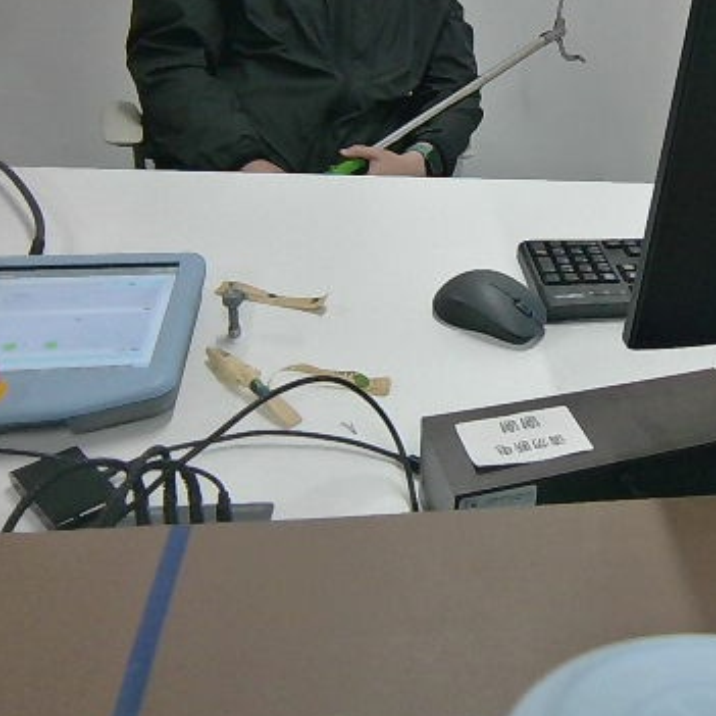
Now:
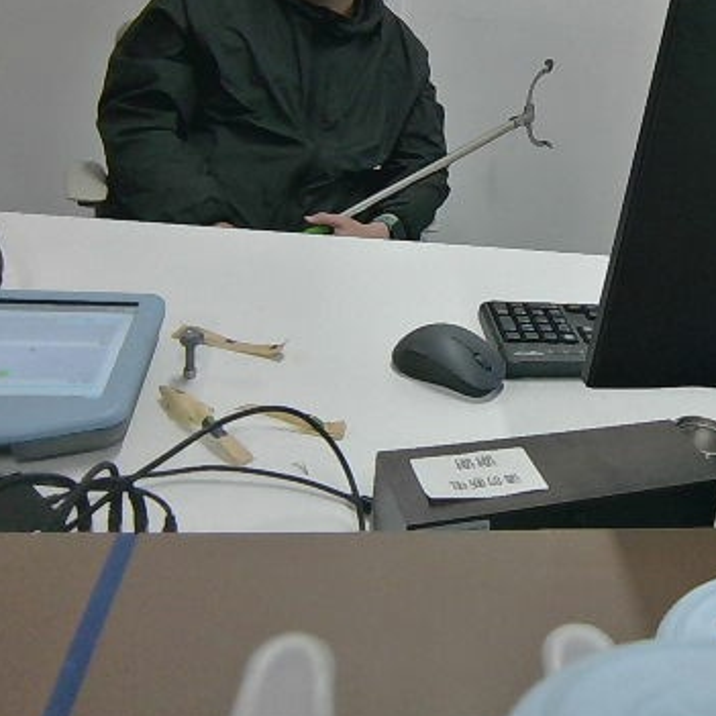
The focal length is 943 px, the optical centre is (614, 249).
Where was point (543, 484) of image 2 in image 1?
[588, 445]
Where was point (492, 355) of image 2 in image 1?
[533, 301]
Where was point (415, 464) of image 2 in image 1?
[460, 429]
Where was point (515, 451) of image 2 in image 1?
[559, 411]
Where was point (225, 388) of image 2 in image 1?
[270, 345]
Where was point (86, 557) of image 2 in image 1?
[143, 553]
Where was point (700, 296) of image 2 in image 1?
out of view
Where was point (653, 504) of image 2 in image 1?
[699, 459]
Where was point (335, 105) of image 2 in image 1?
[362, 32]
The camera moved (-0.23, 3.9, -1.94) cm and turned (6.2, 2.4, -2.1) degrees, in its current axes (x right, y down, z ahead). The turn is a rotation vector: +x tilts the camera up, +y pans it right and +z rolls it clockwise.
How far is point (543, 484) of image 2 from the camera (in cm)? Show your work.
Match in image 1: (588, 445)
Lens distortion: small
Without the rotation = (588, 445) rotated by (-6.2, -2.4, 2.1) degrees = (538, 553)
Disparity in y = 553 - 484 = 69 px
Pixels from centre = 553 - 249 = 304 px
Depth = (focal length * move down - pixels from centre * move ahead) / disparity = (943 * 3.9 - 304 * (-1.94)) / 69 = (3677.7 - (-589.76)) / 69 = 4267.46 / 69 = 61.8 cm
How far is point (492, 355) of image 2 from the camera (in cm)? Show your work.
Match in image 1: (533, 301)
Lens distortion: small
Without the rotation = (533, 301) rotated by (-6.2, -2.4, 2.1) degrees = (488, 401)
Disparity in y = 401 - 355 = 46 px
Pixels from centre = 401 - 249 = 152 px
Depth = (focal length * move down - pixels from centre * move ahead) / disparity = (943 * 3.9 - 152 * (-1.94)) / 46 = (3677.7 - (-294.88)) / 46 = 3972.58 / 46 = 86.4 cm
